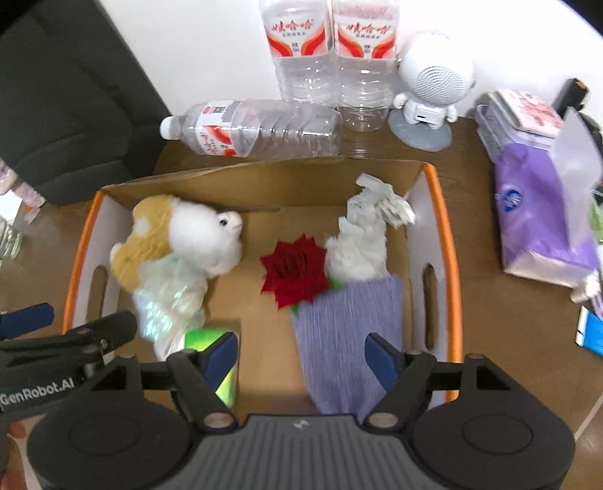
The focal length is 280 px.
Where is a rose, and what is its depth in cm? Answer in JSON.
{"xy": [296, 273], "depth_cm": 22.1}
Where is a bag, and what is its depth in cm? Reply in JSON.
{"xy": [166, 298], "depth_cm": 20.8}
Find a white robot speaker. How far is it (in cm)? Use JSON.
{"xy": [432, 87], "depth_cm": 21.1}
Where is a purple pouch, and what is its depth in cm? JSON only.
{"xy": [351, 328], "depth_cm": 19.9}
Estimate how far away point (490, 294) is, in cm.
23.1
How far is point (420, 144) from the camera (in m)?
0.289
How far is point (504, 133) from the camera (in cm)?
22.8
